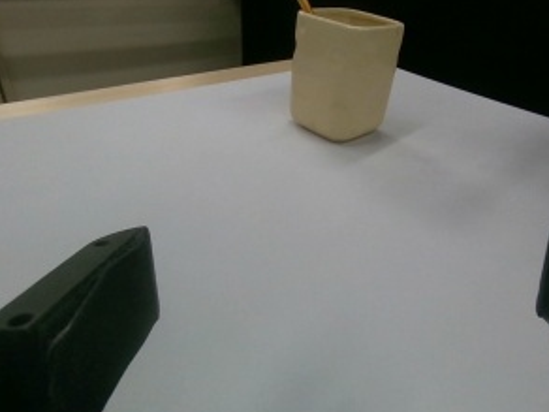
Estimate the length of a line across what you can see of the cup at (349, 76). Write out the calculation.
Physical span ≈ 9.7 cm
Opposite edges: (292, 65), (389, 84)
Span in pixels = √((389 − 292)² + (84 − 65)²) = 99 px
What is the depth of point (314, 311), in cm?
22.7
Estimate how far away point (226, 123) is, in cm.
42.0
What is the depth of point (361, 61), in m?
0.361
